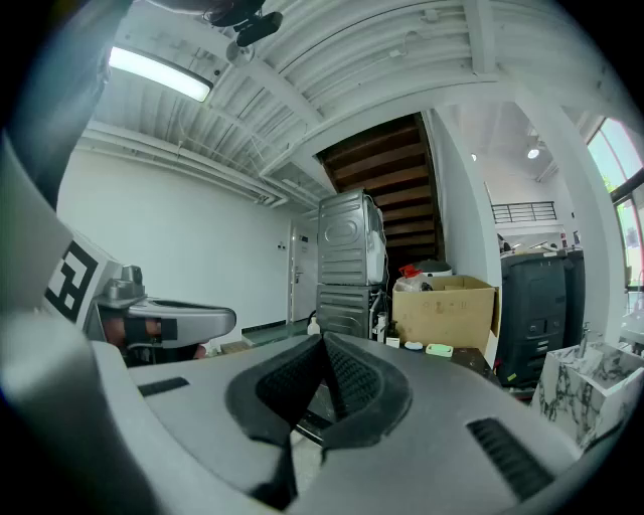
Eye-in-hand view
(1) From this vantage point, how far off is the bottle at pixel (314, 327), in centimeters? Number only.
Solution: 88.0
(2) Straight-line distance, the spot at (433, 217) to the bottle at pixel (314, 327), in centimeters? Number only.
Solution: 208.0
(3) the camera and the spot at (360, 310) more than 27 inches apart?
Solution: yes
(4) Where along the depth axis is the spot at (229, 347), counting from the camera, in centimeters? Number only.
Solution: 175.1
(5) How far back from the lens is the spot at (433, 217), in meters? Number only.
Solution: 1.812
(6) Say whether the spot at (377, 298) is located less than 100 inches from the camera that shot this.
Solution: yes
